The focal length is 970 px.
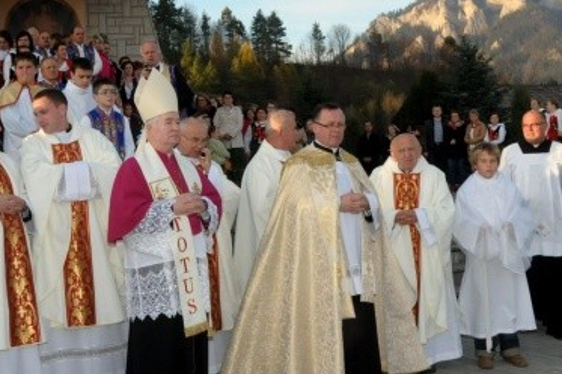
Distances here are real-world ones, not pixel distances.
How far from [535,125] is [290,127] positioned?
306 centimetres

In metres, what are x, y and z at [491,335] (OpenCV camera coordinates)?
(1.76, 1.23, 8.15)

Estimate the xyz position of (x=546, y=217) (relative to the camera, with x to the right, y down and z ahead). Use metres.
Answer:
(2.55, 0.29, 9.35)

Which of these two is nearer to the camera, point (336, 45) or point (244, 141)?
point (244, 141)

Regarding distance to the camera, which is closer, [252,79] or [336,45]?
[252,79]

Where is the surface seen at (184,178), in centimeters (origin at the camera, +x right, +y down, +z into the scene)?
(-66, -6, 659)

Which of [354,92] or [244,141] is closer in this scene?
[244,141]

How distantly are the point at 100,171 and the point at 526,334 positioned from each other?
15.4 ft

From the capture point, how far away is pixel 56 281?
7.01m

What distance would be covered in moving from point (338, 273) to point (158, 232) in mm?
1344

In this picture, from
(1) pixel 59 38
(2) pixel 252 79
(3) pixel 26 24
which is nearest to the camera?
(1) pixel 59 38

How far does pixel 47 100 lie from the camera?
713cm

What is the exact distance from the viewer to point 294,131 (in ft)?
25.1

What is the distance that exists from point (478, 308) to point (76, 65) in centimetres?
493

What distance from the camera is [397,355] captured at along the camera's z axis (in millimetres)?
7385

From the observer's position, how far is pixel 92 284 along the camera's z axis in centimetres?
711

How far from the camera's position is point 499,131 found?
1911 cm

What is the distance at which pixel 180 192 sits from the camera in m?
6.48

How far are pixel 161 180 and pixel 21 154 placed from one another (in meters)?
1.35

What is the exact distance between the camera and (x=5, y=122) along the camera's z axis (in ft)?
32.1

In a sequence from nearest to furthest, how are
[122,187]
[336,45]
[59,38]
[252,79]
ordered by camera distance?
[122,187], [59,38], [252,79], [336,45]

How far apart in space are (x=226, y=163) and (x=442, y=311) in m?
6.01

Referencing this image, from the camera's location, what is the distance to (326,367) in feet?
22.0
